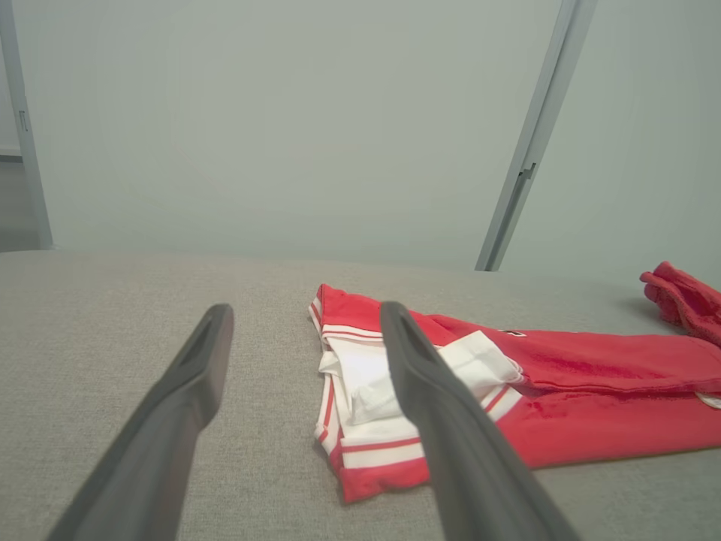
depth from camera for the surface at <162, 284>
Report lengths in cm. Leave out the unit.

37.3

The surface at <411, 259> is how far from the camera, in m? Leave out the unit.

0.856

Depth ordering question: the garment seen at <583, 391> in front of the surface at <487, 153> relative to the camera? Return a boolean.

true

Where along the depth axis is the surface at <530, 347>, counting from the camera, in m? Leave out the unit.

0.337

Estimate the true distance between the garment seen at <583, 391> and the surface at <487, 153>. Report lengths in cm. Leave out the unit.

60.1

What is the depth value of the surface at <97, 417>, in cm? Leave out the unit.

21.2

